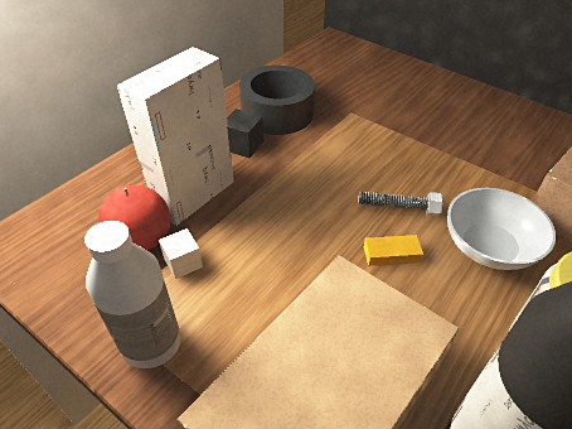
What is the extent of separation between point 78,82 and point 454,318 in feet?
1.975

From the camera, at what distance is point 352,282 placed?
0.430 metres

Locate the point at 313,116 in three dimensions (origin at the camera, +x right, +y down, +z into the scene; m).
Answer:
(0.041, -0.144, 0.712)

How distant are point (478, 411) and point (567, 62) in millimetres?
596

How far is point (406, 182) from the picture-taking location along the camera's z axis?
2.009 ft

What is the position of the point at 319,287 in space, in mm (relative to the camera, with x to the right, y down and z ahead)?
(30, 65, 426)

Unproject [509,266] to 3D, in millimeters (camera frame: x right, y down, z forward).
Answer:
(228, 53, 477)

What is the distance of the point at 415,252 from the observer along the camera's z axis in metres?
0.510

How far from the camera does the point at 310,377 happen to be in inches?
14.39

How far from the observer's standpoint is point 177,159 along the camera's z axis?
20.10 inches

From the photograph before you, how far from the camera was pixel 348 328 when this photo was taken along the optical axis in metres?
0.396

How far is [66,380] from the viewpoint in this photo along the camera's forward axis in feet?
3.208

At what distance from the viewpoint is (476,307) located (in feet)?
1.568

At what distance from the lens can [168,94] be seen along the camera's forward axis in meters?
0.461

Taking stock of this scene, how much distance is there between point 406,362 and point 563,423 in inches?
5.80
